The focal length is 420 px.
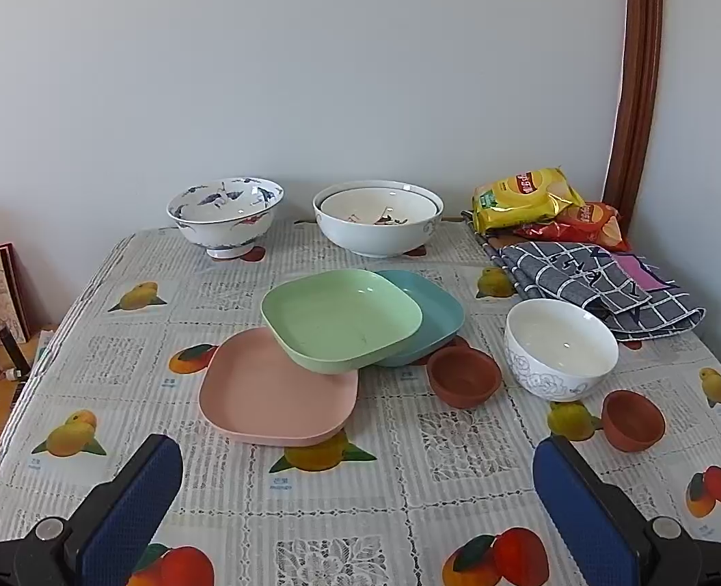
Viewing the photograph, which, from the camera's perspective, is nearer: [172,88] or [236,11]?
[236,11]

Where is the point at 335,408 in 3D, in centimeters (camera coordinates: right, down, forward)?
(-2.2, 10.3, 36.7)

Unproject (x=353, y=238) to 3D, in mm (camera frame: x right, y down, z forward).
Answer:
(-9, -75, 578)

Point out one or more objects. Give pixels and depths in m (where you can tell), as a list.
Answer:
- patterned bowl (226,213)
- wide bowl (378,217)
- teal plate (431,316)
- pink plate (277,388): 0.391 m
- green plate (342,319): 0.438 m
- checked cloth (599,282)

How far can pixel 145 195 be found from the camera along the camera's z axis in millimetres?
686

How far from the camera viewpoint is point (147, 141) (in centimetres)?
64.0

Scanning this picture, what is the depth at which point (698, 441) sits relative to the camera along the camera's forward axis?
323 millimetres

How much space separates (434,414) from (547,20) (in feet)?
2.336

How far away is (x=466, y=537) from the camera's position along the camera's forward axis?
0.888ft

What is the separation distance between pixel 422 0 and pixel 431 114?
0.691 feet

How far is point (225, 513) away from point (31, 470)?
0.685 ft

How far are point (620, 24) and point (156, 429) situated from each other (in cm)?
101.1

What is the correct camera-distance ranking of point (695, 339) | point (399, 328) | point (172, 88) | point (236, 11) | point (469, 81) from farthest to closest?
point (469, 81)
point (172, 88)
point (236, 11)
point (695, 339)
point (399, 328)

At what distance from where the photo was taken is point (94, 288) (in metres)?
0.548

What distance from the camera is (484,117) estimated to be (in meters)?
0.696

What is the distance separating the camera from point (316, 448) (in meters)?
0.343

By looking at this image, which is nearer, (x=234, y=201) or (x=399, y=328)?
(x=399, y=328)

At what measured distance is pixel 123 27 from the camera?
20.75 inches
